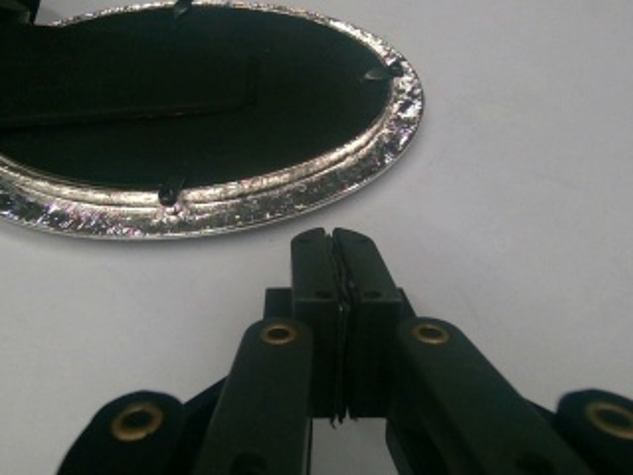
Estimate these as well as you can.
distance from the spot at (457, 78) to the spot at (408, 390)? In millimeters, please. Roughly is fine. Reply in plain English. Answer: Around 149 mm.
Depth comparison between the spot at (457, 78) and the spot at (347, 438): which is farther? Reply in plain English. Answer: I think the spot at (457, 78).
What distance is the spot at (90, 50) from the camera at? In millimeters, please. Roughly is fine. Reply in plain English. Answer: The depth is 165 mm.
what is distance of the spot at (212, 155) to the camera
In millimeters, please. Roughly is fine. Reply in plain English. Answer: Approximately 125 mm.
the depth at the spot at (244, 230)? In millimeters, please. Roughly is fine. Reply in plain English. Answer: Maybe 121 mm.
